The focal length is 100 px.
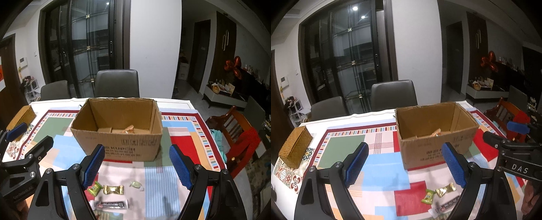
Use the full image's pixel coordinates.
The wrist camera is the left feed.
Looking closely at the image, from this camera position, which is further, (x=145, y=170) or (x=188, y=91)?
(x=188, y=91)

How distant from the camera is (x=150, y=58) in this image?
110.0 centimetres

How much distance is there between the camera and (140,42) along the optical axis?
97.8 cm

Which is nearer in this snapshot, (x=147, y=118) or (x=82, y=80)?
(x=147, y=118)

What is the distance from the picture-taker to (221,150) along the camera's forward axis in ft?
1.661

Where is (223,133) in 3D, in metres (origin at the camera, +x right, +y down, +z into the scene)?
(0.640, 0.126, 0.569)

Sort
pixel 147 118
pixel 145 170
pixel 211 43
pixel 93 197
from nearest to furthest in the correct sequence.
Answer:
pixel 93 197, pixel 145 170, pixel 147 118, pixel 211 43

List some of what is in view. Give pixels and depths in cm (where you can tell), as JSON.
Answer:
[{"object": "gold candy", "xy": [113, 189], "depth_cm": 24.1}, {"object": "red wooden chair", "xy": [237, 133]}, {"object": "pale green candy", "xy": [136, 184], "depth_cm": 25.2}, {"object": "open cardboard box", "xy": [118, 145], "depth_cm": 25.4}, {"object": "gold wrapper", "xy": [129, 129], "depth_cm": 36.7}, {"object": "dark bar", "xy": [110, 205]}]

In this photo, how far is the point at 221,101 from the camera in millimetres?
1712

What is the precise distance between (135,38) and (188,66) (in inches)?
103.30

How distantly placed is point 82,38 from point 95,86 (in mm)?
907

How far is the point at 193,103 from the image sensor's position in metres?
2.018

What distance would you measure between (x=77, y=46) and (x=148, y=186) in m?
1.689

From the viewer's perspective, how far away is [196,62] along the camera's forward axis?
238.2cm

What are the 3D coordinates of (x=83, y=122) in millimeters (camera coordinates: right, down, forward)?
(-170, 20, 301)

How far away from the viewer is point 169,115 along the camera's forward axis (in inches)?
20.28

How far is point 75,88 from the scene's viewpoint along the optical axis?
146.9cm

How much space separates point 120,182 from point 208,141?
389mm
